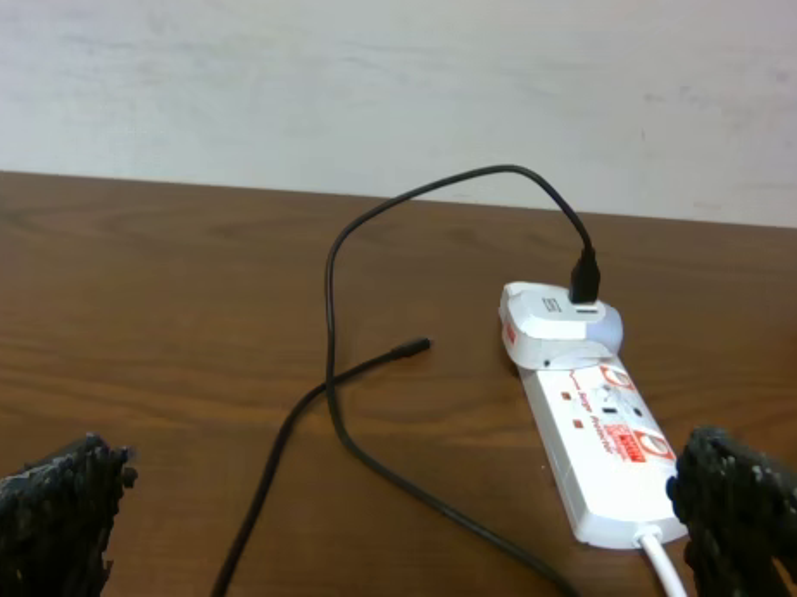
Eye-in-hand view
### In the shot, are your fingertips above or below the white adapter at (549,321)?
Below.

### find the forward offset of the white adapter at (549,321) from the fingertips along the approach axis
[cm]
About 23.3 cm.

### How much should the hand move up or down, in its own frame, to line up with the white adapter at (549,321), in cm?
9.3 cm down.

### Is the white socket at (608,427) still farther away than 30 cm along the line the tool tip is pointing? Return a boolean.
False

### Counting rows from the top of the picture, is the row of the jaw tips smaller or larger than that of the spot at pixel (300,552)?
Smaller.

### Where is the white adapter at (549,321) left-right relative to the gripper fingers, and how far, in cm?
10.0 cm right.

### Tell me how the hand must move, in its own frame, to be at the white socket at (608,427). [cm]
12.1 cm right, 12.7 cm down and 17.4 cm forward.

